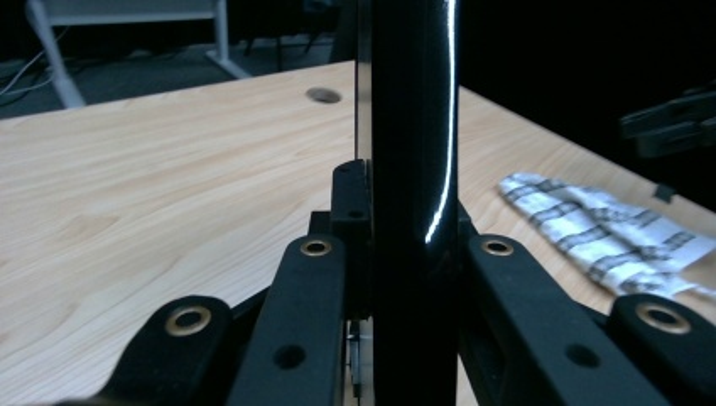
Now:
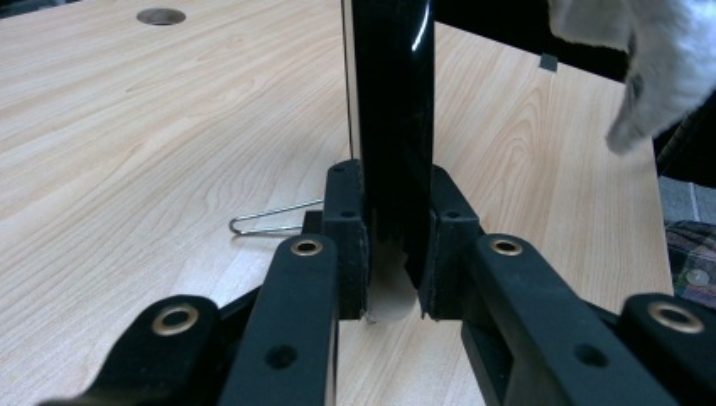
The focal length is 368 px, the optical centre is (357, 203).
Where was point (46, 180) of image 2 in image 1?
[239, 215]
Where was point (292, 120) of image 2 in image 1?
hidden
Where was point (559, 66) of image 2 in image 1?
[676, 199]
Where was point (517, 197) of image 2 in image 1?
hidden
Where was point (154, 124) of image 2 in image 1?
[313, 186]
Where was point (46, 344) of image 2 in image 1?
hidden
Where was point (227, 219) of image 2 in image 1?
hidden
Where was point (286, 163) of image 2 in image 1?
hidden
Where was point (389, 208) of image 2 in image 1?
moved
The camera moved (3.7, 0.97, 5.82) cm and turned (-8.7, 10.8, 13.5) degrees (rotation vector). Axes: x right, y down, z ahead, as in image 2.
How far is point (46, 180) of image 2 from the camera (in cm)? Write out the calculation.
Same point in image 1: (239, 215)
Lens distortion: small
Without the rotation = (239, 215) rotated by (8.7, -10.8, -13.5) degrees = (157, 196)
Parallax in x = 157 - 46 = 111 px
Pixels from centre = 157 - 357 = -200 px
Depth = (focal length * move right - pixels from centre * move ahead) / parallax = (368 * 3.7 - (-200) * 5.82) / 111 = (1361.6 - (-1164)) / 111 = 2525.6 / 111 = 22.8 cm
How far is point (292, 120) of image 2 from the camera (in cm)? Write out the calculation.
Same point in image 1: hidden, so can't triangulate
Estimated depth ≈ 30.0 cm
